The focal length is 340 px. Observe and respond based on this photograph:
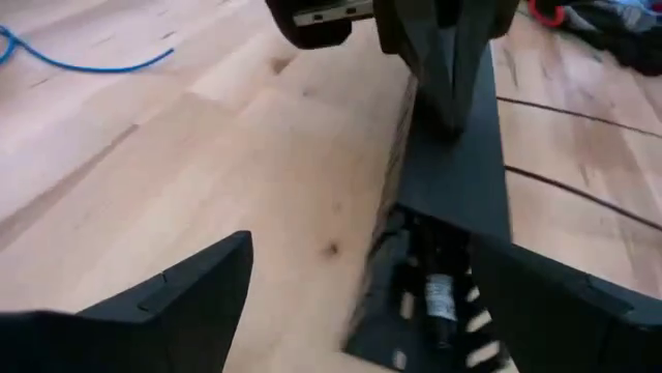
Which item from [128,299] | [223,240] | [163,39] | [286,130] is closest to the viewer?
[128,299]

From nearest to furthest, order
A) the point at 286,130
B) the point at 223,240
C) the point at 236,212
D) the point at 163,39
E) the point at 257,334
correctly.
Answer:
the point at 223,240 < the point at 257,334 < the point at 236,212 < the point at 286,130 < the point at 163,39

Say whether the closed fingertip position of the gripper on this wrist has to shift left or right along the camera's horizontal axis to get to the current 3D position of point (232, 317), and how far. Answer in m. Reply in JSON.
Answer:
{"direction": "left", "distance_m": 0.037}

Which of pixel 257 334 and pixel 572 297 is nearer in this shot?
pixel 572 297

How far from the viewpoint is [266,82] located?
0.267 metres

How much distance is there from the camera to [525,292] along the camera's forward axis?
0.079 meters

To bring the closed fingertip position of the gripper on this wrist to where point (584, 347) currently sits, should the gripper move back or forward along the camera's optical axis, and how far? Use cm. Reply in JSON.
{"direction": "back", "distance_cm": 4.6}

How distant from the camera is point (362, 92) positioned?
282 millimetres

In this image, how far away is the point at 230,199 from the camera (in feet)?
0.610

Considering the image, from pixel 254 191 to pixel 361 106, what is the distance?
0.122 meters

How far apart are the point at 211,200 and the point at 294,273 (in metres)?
0.062

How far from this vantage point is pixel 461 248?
127mm

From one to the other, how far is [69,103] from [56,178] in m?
0.068

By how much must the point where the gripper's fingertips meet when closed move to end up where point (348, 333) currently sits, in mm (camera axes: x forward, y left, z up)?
(36, 4, -43)

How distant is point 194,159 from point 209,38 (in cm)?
15.5

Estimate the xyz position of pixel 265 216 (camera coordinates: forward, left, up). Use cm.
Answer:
(18.3, 3.7, -1.4)

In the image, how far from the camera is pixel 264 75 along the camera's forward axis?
0.273 metres

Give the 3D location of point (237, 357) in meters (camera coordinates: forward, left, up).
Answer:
(0.133, 0.038, -0.067)

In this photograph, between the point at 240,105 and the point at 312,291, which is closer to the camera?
the point at 312,291

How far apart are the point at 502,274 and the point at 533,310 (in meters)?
0.013

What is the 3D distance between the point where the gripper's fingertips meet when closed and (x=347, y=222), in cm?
8.1

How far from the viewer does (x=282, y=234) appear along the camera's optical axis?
0.177 meters

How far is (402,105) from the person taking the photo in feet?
0.880

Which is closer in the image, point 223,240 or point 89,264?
point 223,240

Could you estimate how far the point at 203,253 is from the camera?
8.6 cm

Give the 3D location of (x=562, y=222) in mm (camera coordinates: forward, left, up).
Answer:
(218, -150, -21)

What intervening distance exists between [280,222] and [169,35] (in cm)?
21.8
